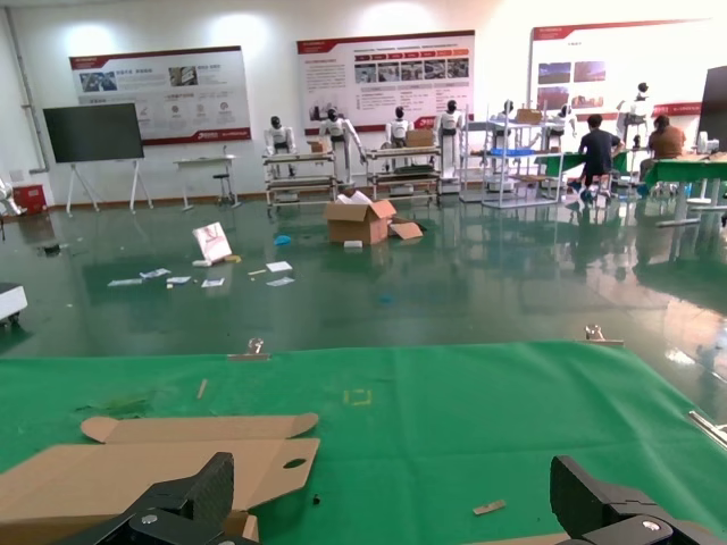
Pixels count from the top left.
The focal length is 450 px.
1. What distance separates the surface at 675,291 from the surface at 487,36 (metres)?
~5.201 m
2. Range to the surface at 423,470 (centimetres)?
~48.4 cm
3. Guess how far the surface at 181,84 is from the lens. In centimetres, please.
~697.5 cm
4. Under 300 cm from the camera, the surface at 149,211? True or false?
false
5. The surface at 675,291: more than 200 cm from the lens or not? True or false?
true
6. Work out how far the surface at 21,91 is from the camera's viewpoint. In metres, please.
~6.539 m
